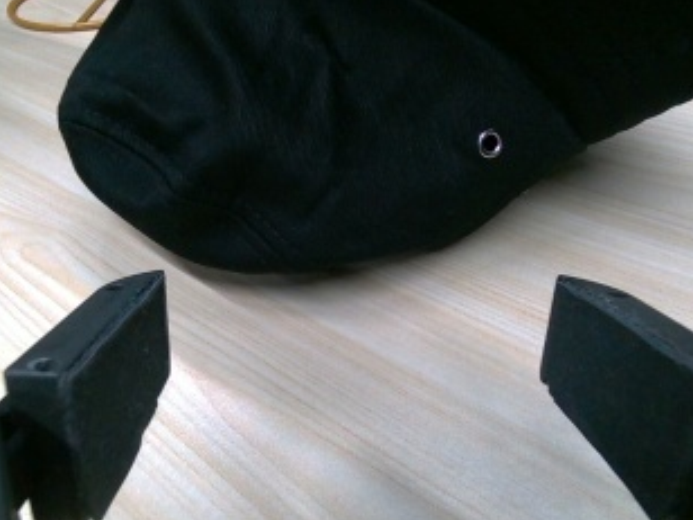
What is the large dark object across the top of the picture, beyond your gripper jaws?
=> It looks like a black fabric cap.
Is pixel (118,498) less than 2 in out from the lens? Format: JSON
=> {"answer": false}
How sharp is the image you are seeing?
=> The image is somewhat soft and grainy, without crisp fine detail.
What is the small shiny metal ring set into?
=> The black fabric.
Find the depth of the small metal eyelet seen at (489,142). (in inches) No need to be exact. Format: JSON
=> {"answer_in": 6}
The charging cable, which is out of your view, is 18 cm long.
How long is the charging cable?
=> The charging cable is 18 cm long.
